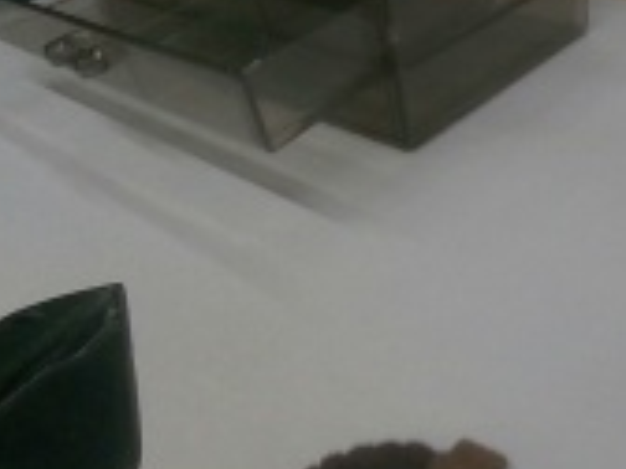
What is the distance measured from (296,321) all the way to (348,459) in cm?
6.2

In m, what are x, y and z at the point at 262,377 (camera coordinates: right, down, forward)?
(-0.014, 0.043, 0.246)

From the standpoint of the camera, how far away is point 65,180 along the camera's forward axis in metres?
0.372

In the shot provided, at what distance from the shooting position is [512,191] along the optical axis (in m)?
0.295

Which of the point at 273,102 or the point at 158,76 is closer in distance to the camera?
the point at 273,102

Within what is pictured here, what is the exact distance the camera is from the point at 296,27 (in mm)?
344

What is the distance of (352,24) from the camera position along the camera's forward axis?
0.970 ft

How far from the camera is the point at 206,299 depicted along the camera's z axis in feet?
0.925

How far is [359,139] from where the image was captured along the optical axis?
350mm

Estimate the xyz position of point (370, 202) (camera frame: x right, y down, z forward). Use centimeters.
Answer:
(2.3, -1.2, 30.9)

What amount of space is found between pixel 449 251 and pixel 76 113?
0.753ft

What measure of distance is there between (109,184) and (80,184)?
1.4cm

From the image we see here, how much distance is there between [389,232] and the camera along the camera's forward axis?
29.1cm

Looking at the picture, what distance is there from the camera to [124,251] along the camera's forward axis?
316 millimetres

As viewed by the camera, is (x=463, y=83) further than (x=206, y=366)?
Yes

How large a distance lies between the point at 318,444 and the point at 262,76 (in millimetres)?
124

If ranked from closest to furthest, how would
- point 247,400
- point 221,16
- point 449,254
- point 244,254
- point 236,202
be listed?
point 247,400, point 449,254, point 244,254, point 236,202, point 221,16

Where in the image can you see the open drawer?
(147, 27)
